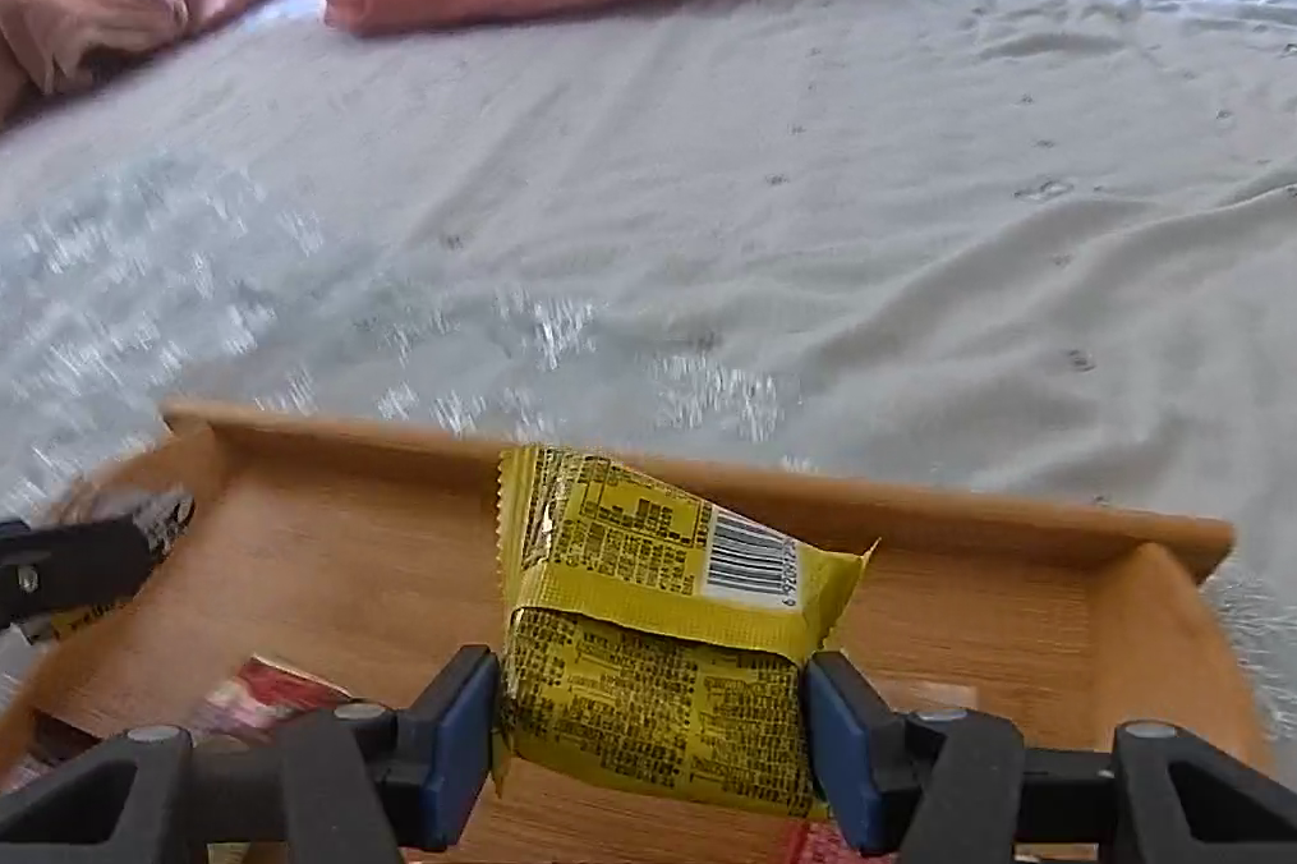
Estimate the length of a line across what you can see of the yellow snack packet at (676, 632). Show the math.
Physical span: about 4.9 cm
Endpoints: (505, 610), (816, 650)
Apparent span = sqrt((816 - 505)^2 + (650 - 610)^2) = 314 px
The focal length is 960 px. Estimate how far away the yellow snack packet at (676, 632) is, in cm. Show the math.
Distance = focal length * physical span / apparent span = 960 * 4.9 / 314 = 15.0 cm
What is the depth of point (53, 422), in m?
0.38
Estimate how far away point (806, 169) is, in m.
0.51
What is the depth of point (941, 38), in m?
0.69
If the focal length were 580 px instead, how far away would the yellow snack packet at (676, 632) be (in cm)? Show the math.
Distance = focal length * physical span / apparent span = 580 * 4.9 / 314 = 9.1 cm
